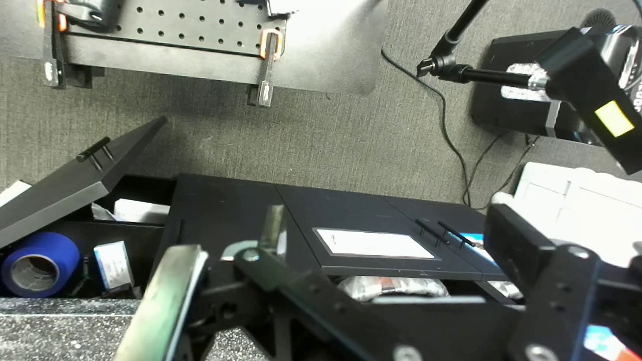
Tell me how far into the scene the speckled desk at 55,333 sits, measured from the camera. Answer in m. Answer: 0.426 m.
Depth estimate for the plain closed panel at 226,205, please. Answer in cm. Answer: 94.5 cm.
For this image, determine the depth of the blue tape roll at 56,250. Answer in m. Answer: 0.740 m.
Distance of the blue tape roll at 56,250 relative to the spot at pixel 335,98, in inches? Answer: 35.4 in.
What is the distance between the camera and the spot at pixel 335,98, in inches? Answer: 50.3 in.
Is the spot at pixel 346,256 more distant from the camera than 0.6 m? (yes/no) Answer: Yes.
